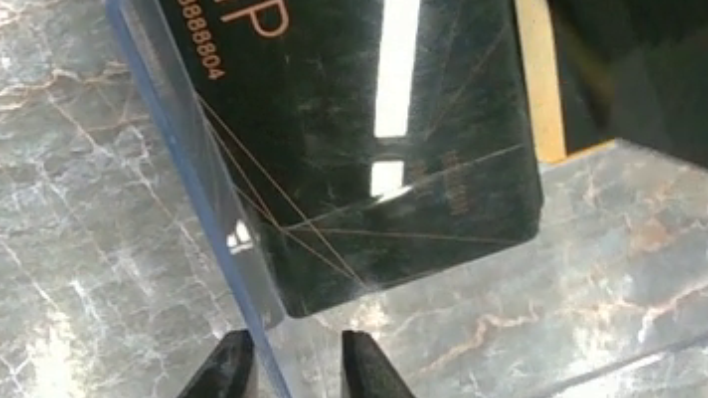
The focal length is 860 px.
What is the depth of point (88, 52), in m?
0.16
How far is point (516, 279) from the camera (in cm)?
21.8
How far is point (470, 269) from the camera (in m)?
0.21
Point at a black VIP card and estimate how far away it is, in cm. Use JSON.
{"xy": [341, 12], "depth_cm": 14.0}
